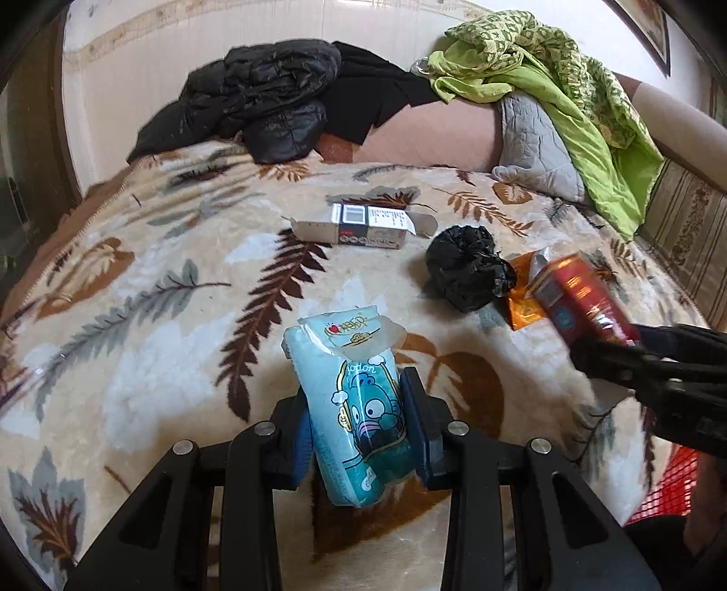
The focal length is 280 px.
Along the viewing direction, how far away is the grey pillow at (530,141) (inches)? Roughly 19.8 in from the viewpoint.
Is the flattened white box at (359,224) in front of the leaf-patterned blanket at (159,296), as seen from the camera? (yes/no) no
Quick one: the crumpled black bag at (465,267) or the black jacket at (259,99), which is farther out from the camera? Farther: the black jacket
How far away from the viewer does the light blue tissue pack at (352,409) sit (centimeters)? That's 9.3 cm.
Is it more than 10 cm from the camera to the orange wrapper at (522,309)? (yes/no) yes
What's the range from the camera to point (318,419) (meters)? Somewhere near 0.090 m.
